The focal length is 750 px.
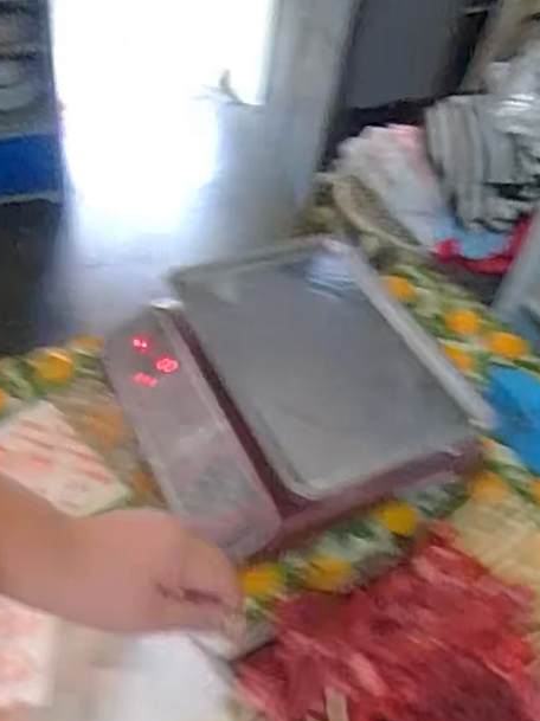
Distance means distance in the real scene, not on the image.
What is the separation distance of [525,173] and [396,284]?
15.97 inches

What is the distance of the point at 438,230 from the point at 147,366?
2.170 ft

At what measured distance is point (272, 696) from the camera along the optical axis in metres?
0.58

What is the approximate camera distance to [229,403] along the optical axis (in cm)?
76.4

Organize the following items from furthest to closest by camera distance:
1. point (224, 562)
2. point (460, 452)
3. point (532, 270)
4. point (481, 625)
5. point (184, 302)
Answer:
point (532, 270), point (184, 302), point (460, 452), point (481, 625), point (224, 562)

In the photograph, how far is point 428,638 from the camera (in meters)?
0.58

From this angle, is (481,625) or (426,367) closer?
(481,625)

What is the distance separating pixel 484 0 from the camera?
2549mm

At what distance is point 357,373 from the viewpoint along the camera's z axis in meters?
0.84

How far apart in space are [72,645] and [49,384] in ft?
1.06

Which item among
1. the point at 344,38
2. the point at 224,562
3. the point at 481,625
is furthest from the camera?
the point at 344,38

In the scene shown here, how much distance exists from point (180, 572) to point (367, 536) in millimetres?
360

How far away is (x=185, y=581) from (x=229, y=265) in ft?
1.53

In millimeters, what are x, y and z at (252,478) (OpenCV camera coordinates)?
(-17, 114, 723)

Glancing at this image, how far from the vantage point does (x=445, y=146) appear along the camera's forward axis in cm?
128.9

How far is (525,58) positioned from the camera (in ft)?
4.13

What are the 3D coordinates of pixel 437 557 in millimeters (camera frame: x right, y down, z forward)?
(143, 169, 660)

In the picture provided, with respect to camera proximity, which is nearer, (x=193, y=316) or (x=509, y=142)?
(x=193, y=316)

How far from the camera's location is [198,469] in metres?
0.74

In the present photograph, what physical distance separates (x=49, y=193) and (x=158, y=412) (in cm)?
135.3

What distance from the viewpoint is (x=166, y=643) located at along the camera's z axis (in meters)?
0.65

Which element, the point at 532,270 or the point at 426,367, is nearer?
the point at 426,367

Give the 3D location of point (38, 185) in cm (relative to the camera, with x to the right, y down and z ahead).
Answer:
(-63.9, -48.4, 201.6)
